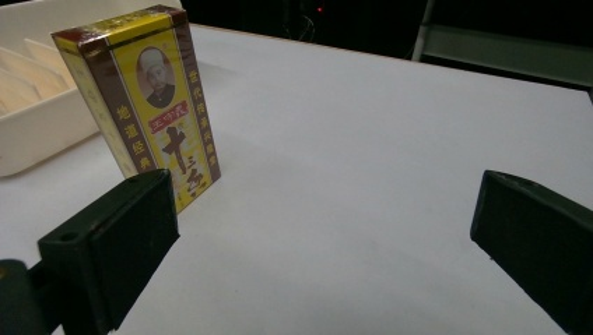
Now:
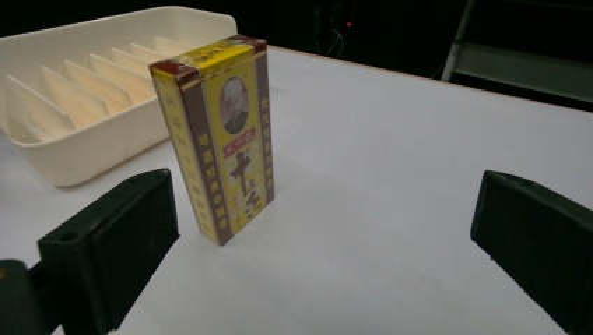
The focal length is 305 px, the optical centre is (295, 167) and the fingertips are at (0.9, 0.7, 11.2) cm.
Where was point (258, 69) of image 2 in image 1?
[179, 39]
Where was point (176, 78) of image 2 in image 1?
[78, 46]
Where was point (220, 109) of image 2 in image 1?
[138, 81]
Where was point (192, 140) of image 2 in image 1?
[109, 113]
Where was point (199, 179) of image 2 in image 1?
[126, 155]
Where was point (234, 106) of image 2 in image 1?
[156, 78]
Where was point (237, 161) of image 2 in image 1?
[168, 136]
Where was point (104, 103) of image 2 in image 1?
[35, 88]
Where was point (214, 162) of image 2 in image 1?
[140, 137]
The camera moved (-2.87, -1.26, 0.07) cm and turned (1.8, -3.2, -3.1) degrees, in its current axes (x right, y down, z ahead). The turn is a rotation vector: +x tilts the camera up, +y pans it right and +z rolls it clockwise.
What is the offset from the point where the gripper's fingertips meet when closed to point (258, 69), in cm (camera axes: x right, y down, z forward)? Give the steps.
Same point in image 1: (179, 39)
Lens distortion: small
Corrected for the turn = (179, 39) rotated by (-1.8, 3.2, 3.1) degrees = (206, 47)
Disparity in x = 206 - 258 = -52 px
Pixels from centre = 206 - 295 = -89 px
Depth = (focal length * move right - pixels from centre * move ahead) / disparity = (305 * (-2.87) - (-89) * 0.07) / (-52) = (-875.35 - (-6.23)) / (-52) = -869.12 / (-52) = 16.7 cm
Right of the camera = (x - centre x) * depth / focal length = (258 - 295) * 16.7 / 305 = -2.0 cm
Down from the camera = (y - centre y) * depth / focal length = (69 - 167) * 16.7 / 305 = -5.4 cm
Offset = (right, down, depth) - fingertips = (-2.0, -5.4, 16.7) - (0.9, 0.7, 11.2) = (-2.9, -6.1, 5.5) cm
If I closed now, would that point be between the fingertips? no
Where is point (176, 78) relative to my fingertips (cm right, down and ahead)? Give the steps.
Same point in image 1: (78, 46)
Lens distortion: small
Corrected for the turn = (78, 46) rotated by (-1.8, 3.2, 3.1) degrees = (111, 51)
Disparity in x = 111 - 176 = -65 px
Pixels from centre = 111 - 295 = -184 px
Depth = (focal length * move right - pixels from centre * move ahead) / disparity = (305 * (-2.87) - (-184) * 0.07) / (-65) = (-875.35 - (-12.88)) / (-65) = -862.47 / (-65) = 13.3 cm
Right of the camera = (x - centre x) * depth / focal length = (176 - 295) * 13.3 / 305 = -5.2 cm
Down from the camera = (y - centre y) * depth / focal length = (78 - 167) * 13.3 / 305 = -3.9 cm
Offset = (right, down, depth) - fingertips = (-5.2, -3.9, 13.3) - (0.9, 0.7, 11.2) = (-6.1, -4.6, 2.1) cm
If I closed now, would that point be between the fingertips? no
